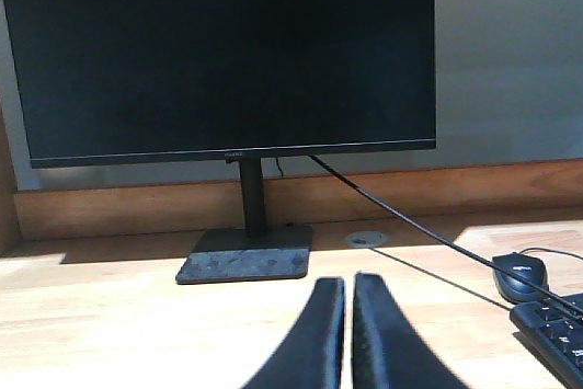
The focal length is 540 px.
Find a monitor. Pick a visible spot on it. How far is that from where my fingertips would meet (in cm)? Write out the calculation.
Where the fingertips would meet: at (349, 314), depth ≈ 12.0 cm
Monitor: at (215, 45), depth ≈ 67.6 cm
Forward = object depth - fingertip depth = 67.6 - 12.0 = 55.6 cm
Right of the fingertips ≈ -16.7 cm
Down from the fingertips ≈ -19.6 cm
Straight-line distance = √(forward² + right² + down²) = √(55.6² + (-16.7)² + (-19.6)²) = 61.3 cm
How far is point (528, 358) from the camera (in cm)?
52.8
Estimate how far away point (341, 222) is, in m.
0.89
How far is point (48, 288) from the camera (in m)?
0.71
